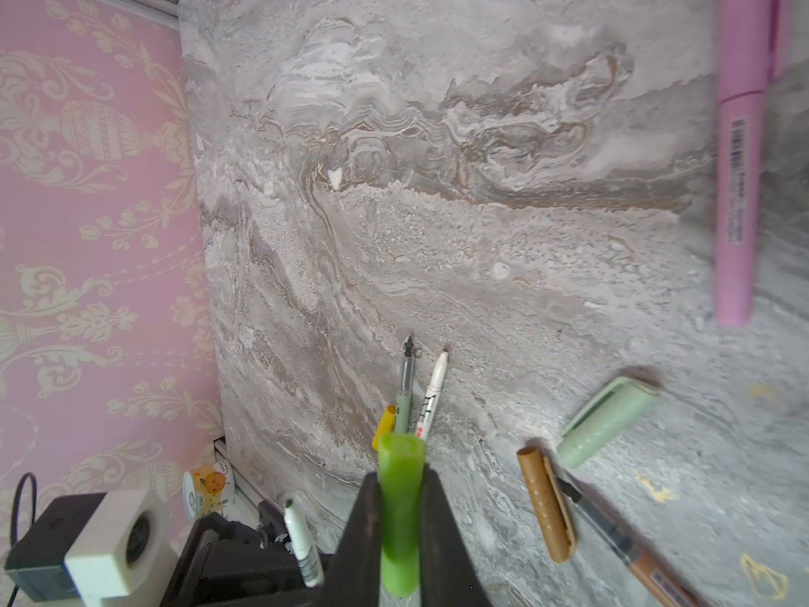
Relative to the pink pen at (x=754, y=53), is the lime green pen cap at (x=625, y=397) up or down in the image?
down
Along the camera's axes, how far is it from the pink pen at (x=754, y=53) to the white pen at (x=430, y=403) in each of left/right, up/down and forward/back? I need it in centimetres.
left: 10.4, down: 15.4 and forward: 12.5
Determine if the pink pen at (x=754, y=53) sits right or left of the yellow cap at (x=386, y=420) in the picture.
right
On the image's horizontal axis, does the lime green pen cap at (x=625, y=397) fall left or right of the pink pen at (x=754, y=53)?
left
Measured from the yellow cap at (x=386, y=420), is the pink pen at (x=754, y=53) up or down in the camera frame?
up
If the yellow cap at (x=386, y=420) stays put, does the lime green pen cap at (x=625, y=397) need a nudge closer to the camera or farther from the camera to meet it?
farther
